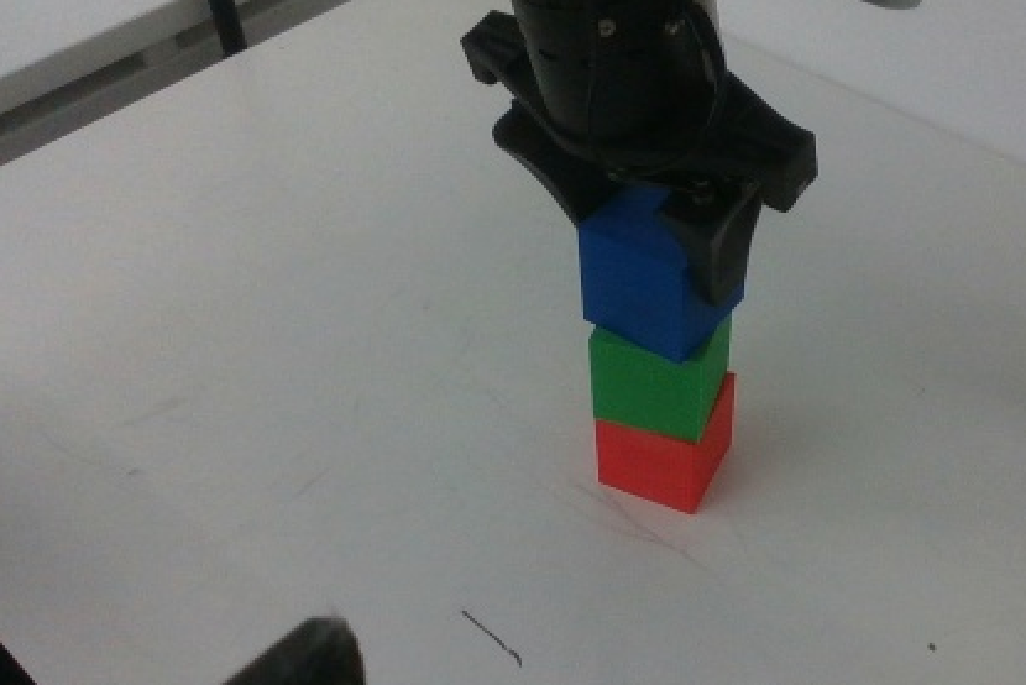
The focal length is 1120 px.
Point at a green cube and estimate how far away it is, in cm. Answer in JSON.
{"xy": [656, 394], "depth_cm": 46.9}
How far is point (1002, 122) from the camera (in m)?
0.726
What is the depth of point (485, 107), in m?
0.738
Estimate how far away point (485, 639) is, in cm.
48.2
